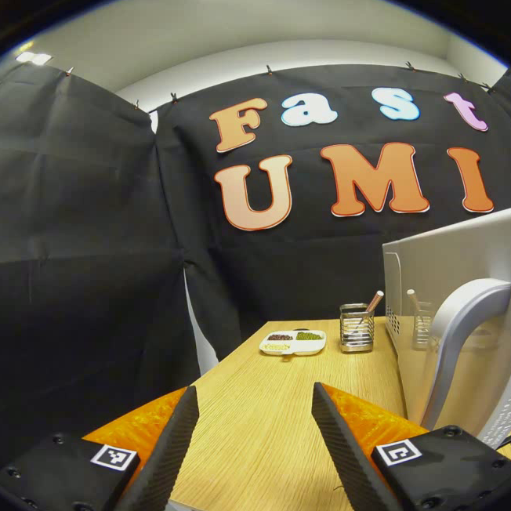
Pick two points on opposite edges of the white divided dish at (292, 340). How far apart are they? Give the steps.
Physical span: about 17.0 cm
Edge pixels: (260, 342), (325, 342)
Apparent span = 325 - 260 = 65 px
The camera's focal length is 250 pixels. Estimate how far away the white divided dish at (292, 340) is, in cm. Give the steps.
Depth = focal length * physical span / apparent span = 250 * 17.0 / 65 = 65.4 cm
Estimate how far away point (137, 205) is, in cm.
86.0
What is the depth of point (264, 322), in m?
1.01
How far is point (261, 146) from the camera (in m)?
0.85
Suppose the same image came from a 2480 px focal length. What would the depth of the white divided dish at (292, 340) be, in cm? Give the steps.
Depth = focal length * physical span / apparent span = 2480 * 17.0 / 65 = 648.6 cm
